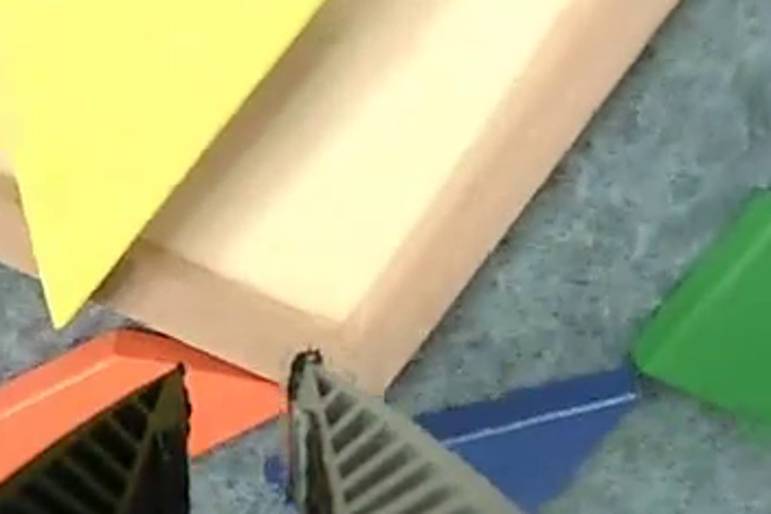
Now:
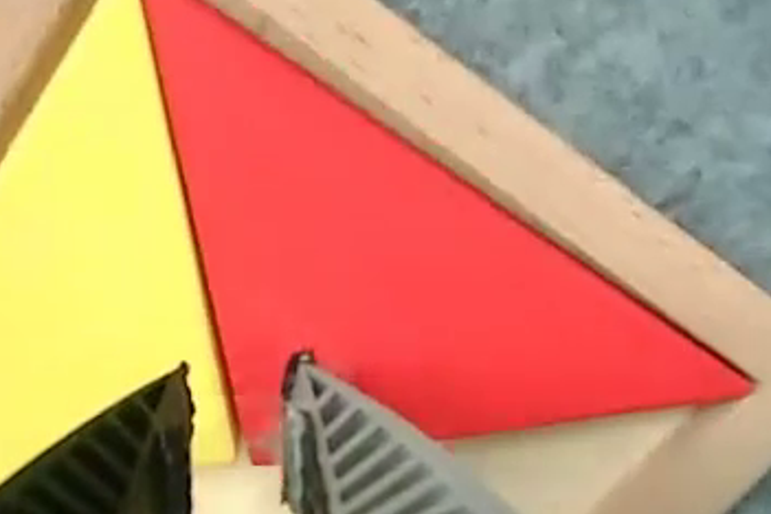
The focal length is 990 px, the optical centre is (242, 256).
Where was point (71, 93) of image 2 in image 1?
out of view
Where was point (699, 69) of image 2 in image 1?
out of view
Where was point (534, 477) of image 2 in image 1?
out of view
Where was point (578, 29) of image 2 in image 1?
out of view
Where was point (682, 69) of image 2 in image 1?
out of view
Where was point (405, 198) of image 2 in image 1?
out of view
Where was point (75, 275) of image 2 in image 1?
out of view
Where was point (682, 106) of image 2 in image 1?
out of view
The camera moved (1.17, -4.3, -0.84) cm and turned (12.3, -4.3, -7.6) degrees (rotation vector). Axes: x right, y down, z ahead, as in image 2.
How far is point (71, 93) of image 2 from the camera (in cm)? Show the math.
In image 1: out of view, so can't triangulate
Depth ≈ 12.6 cm
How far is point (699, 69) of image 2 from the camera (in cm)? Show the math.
In image 1: out of view, so can't triangulate
Depth ≈ 12.7 cm
